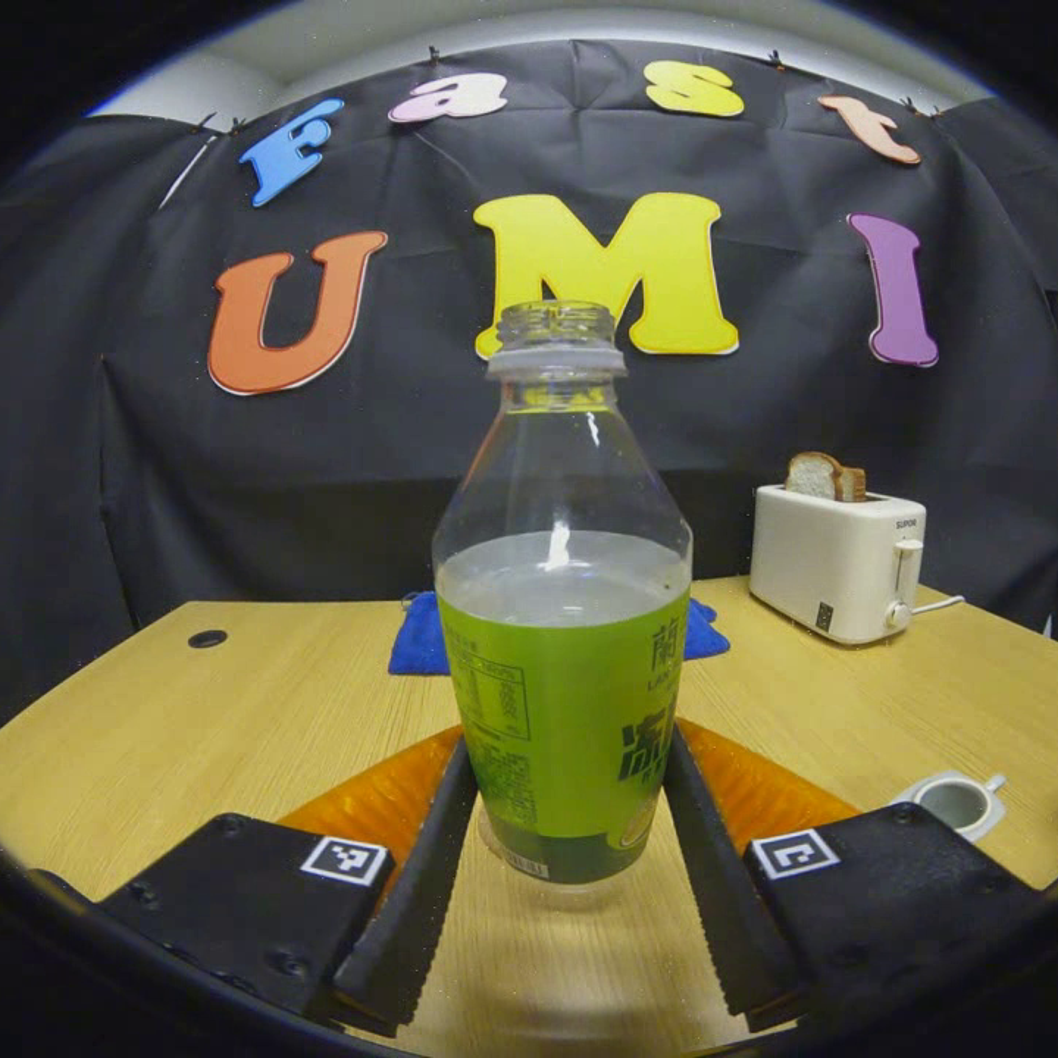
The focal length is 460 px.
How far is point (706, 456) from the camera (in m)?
0.544
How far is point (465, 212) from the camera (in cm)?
48.0
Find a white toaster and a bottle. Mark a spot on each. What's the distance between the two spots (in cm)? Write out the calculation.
White toaster: pixel (833, 548), depth ≈ 38.1 cm
Bottle: pixel (566, 538), depth ≈ 8.4 cm
Gap in the image plane ≈ 25.3 cm
Depth gap = 38.1 - 8.4 = 29.7 cm
Total distance = √(gap in the image plane² + depth gap²) = √(25.3² + 29.7²) = 39.0 cm
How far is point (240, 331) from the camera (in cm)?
50.0
